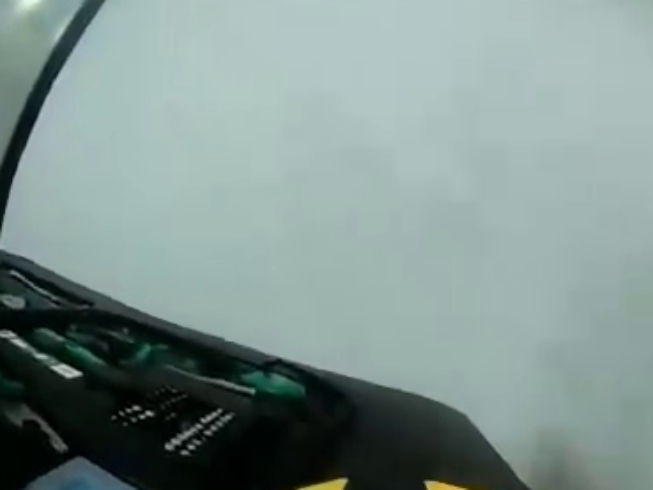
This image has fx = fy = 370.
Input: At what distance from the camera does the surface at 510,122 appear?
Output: About 61.3 centimeters from the camera.
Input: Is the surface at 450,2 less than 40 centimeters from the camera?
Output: No.
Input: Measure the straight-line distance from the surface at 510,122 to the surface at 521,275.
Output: My estimate is 28.8 centimeters.
